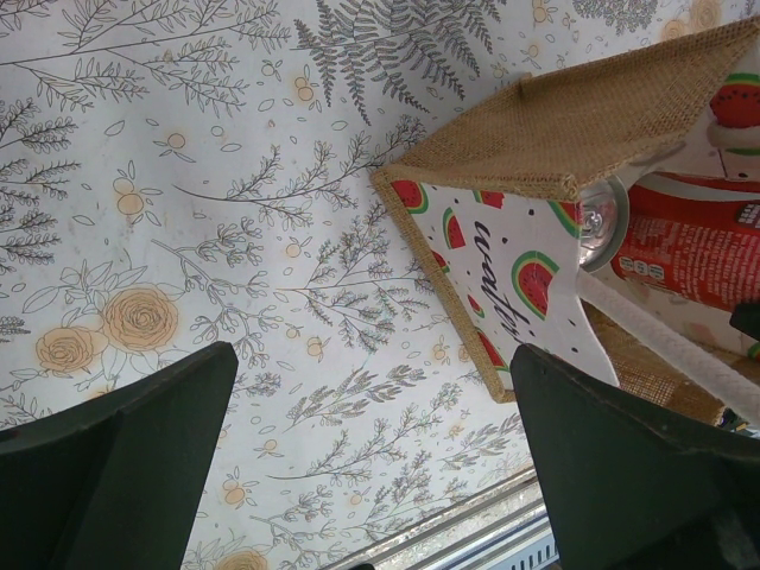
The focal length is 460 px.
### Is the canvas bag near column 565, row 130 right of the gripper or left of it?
Right, as far as I can tell.

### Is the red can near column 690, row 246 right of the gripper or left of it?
Right, as far as I can tell.

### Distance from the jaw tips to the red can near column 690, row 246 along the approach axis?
Around 8.6 cm to go.

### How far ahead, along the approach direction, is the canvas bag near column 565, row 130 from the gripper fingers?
Around 14.5 cm forward.

